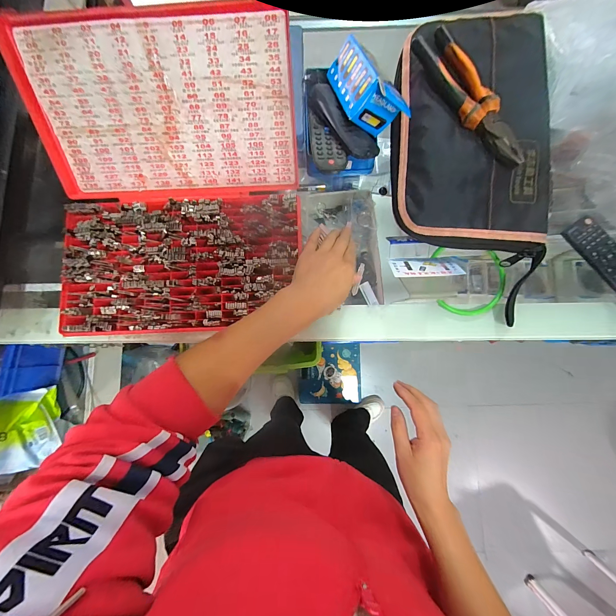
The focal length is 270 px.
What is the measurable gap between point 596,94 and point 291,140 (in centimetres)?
43.9

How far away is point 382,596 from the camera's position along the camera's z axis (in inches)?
7.02

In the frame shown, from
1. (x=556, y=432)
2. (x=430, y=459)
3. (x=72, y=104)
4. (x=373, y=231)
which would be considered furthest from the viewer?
(x=556, y=432)

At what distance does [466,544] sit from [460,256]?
556mm

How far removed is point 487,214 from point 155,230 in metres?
0.437

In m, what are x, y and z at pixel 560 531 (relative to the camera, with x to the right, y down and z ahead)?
(1.035, 0.916, 1.116)

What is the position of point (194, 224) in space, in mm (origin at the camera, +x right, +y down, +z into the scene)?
(-154, -113, 369)

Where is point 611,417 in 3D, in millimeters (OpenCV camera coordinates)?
(1248, 449, 1119)

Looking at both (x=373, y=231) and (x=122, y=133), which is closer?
(x=122, y=133)

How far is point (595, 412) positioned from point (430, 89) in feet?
4.964

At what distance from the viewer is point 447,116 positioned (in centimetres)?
35.6

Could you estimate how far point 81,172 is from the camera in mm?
379

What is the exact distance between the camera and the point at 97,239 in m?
0.370

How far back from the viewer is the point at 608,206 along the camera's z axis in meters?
0.377

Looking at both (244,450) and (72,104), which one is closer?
(72,104)

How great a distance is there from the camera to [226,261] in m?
0.359

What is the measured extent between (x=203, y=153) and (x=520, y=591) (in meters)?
1.813

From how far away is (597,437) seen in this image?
117.4 centimetres

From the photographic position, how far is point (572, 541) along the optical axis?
1092 mm

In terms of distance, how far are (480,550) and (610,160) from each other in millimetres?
1403

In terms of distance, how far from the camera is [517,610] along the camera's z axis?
43.07 inches

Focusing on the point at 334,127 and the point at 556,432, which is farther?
the point at 556,432

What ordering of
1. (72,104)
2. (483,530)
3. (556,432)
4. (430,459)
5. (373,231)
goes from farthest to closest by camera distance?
1. (556,432)
2. (483,530)
3. (373,231)
4. (72,104)
5. (430,459)
